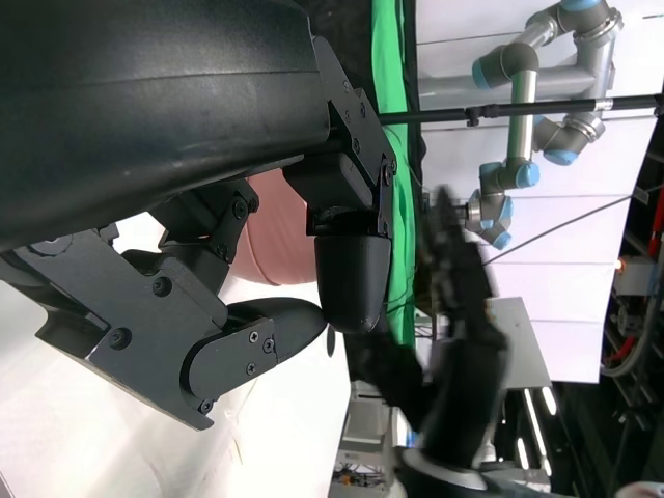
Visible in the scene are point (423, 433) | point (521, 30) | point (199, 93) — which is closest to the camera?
point (199, 93)

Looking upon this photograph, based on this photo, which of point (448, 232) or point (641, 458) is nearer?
point (448, 232)

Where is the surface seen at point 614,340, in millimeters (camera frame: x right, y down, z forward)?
(3224, 1066, 4738)

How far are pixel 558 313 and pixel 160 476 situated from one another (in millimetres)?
2486

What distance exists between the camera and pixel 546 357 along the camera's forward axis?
2.453 meters

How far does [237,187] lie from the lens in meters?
0.134

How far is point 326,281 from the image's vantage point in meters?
0.140

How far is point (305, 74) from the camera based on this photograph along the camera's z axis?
0.085m

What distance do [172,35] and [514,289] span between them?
248.6 cm

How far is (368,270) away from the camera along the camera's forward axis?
0.135m

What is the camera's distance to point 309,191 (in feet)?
0.410

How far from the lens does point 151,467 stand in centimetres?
25.8

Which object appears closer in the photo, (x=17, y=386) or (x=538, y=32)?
(x=17, y=386)

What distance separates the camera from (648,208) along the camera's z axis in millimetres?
4376

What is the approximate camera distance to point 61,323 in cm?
8.0

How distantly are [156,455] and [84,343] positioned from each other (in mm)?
232

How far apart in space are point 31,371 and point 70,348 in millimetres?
142

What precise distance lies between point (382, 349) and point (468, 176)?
1.901 m

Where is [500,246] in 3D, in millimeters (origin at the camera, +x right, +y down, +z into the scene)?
(626, -11, 1577)

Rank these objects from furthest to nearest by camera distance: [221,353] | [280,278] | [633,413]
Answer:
1. [633,413]
2. [280,278]
3. [221,353]

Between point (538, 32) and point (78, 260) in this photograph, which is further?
point (538, 32)

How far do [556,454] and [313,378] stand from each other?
18.202ft

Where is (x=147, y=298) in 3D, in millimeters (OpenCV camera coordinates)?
(-38, 10, 81)
